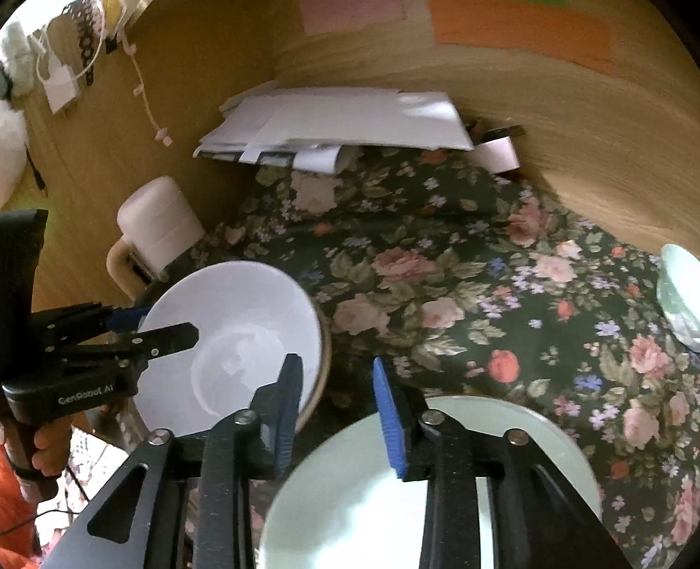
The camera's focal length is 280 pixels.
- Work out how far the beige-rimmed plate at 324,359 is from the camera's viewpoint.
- 15.5 cm
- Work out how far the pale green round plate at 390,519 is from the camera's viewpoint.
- 12.3 cm
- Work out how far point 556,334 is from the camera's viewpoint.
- 19.1 cm
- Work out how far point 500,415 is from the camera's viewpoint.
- 13.4 cm
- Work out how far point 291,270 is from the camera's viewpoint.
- 29.8 cm
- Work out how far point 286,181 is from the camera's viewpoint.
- 29.9 cm
